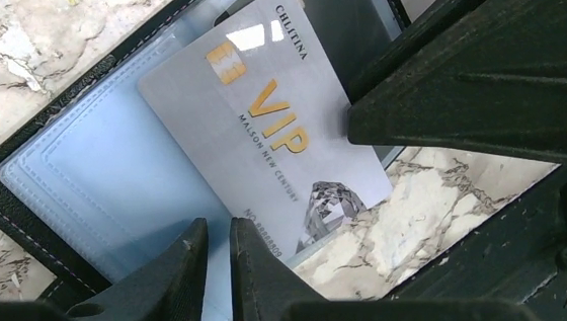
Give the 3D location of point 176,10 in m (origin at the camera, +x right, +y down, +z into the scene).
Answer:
(-0.034, -0.048, 0.138)

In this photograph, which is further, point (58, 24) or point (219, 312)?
point (219, 312)

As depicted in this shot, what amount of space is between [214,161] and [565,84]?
100 millimetres

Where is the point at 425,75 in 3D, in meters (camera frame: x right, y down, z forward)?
(0.040, -0.024, 0.129)

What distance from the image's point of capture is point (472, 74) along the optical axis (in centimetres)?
12.7

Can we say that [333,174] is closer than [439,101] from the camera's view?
No

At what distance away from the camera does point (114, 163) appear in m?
0.13

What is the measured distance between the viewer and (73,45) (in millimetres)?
124

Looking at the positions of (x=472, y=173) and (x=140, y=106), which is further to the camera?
(x=472, y=173)

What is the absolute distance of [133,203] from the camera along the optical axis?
13.6 centimetres

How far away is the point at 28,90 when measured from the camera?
0.12 m

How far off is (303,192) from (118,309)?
3.61 inches

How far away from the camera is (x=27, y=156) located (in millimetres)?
119

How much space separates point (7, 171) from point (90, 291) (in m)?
0.04

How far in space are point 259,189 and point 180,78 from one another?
46 mm

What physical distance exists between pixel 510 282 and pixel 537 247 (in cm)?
2.8

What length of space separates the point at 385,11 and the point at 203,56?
0.263 feet

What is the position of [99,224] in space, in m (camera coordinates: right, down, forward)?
(-0.058, 0.020, 0.131)

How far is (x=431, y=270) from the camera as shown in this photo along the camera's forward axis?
0.755 ft

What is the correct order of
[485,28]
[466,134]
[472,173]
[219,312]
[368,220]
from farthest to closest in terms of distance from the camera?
1. [472,173]
2. [368,220]
3. [219,312]
4. [466,134]
5. [485,28]

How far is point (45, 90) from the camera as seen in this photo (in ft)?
0.40

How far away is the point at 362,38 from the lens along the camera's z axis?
16.7 cm

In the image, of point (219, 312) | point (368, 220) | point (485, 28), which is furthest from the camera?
point (368, 220)
